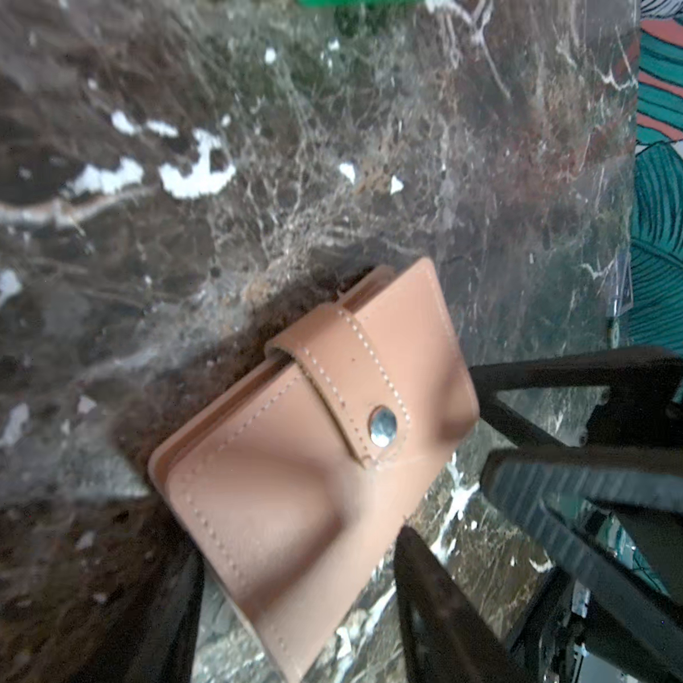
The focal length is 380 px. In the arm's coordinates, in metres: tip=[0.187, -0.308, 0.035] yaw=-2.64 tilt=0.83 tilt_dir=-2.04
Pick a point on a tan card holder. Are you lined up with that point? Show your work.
Tan card holder: pixel (292, 477)
Where the gripper would land if lowered vertically: (295, 548)
Gap right in the image ~ -0.003 m
Gap up in the image ~ 0.019 m
Image right, in the arm's axes = (cos(yaw), sin(yaw)) = (cos(-2.64), sin(-2.64)) = (-0.877, -0.481)
Image up, in the arm's axes = (-sin(yaw), cos(yaw)) = (0.481, -0.877)
Move = gap right * image right + gap up * image up = -0.003 * (-0.877, -0.481) + 0.019 * (0.481, -0.877) = (0.012, -0.015) m
Goal = tip + move = (0.187, -0.308) + (0.012, -0.015) = (0.199, -0.323) m
Length of the move = sqrt(0.012**2 + (-0.015)**2) = 0.019 m
Lined up (within 0.02 m)? 0.019 < 0.02, so yes
